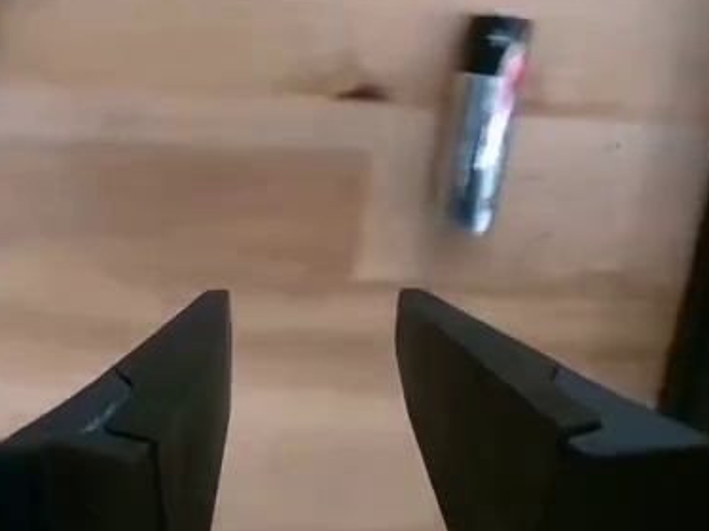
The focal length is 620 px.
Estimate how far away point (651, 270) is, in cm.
16.2
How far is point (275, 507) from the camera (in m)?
0.181
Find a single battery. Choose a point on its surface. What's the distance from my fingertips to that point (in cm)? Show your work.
Where the fingertips would meet: pixel (326, 315), depth ≈ 10.9 cm
Single battery: pixel (484, 150), depth ≈ 14.8 cm
Ahead = object depth - fingertip depth = 14.8 - 10.9 = 3.9 cm
Right of the fingertips ≈ 4.2 cm
Down from the fingertips ≈ -3.3 cm
Straight-line distance = √(ahead² + right² + down²) = √(3.9² + 4.2² + (-3.3)²) = 6.6 cm
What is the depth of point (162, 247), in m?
0.160
